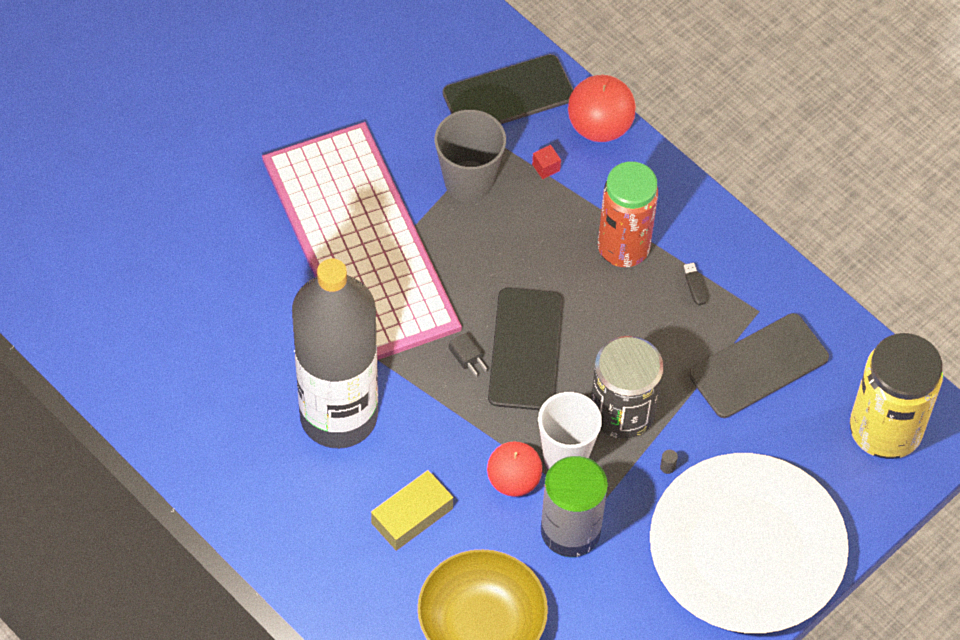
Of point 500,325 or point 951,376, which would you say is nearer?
point 500,325

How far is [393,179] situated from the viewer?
319.7 cm

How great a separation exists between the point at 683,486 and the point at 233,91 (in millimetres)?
742

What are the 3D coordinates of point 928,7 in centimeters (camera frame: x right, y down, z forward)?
(69.5, -48.4, 420.6)

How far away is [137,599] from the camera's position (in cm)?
294.3

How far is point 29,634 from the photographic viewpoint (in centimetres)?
356.9

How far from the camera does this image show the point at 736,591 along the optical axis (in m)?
2.938

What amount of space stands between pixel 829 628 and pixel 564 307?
2.645 feet

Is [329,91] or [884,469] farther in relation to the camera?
[329,91]

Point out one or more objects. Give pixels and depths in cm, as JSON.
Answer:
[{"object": "plug", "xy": [466, 352], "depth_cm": 305.9}, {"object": "jar", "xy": [627, 214], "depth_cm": 303.8}]

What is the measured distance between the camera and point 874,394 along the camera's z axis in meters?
2.925

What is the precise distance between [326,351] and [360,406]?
141 millimetres

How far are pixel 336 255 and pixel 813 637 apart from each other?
96.8cm

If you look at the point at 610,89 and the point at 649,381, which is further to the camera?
the point at 610,89

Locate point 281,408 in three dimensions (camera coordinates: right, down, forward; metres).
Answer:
(-0.222, 0.099, 3.042)

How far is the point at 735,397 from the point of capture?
10.012 feet

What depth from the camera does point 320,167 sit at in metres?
3.182

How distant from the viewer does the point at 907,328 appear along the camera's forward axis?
3.918m
